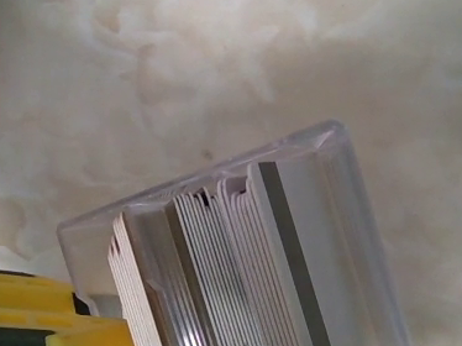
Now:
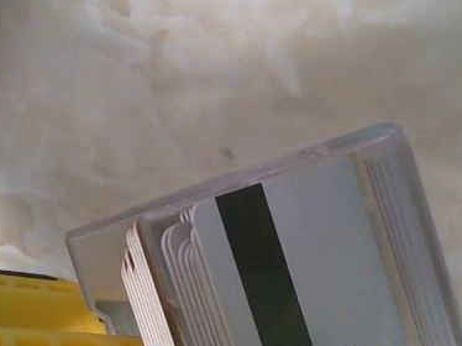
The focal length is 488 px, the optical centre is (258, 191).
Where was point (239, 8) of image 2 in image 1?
[217, 24]
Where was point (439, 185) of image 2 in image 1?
[394, 179]
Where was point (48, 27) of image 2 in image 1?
[43, 42]
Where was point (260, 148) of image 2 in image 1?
[236, 149]
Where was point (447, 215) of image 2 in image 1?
[402, 206]
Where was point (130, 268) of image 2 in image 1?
[115, 252]
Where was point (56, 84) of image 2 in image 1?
[49, 94]
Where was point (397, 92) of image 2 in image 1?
[356, 97]
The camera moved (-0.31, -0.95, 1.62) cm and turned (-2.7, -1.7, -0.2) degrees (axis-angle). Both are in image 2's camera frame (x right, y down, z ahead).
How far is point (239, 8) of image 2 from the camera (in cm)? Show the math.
Same point in image 1: (217, 24)
Lens distortion: small
With the camera's turn undone = (217, 24) rotated by (2.7, 1.7, 0.2) degrees = (232, -2)
Parallax in y = -2 - 8 = -10 px
Pixels from centre = -2 - 191 = -193 px
Depth = (focal length · move down - pixels from centre · move ahead) / parallax = (488 · (-0.95) - (-193) · 1.62) / (-10) = (-463.6 - (-312.66)) / (-10) = -150.94 / (-10) = 15.1 cm
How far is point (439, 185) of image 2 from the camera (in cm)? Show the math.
Same point in image 1: (394, 179)
Lens distortion: small
With the camera's turn undone = (394, 179) rotated by (2.7, 1.7, 0.2) degrees = (410, 156)
Parallax in x = 410 - 439 = -29 px
Pixels from centre = 410 - 258 = 152 px
Depth = (focal length · move right - pixels from centre · move ahead) / parallax = (488 · (-0.31) - 152 · 1.62) / (-29) = (-151.28 - 246.24) / (-29) = -397.52 / (-29) = 13.7 cm
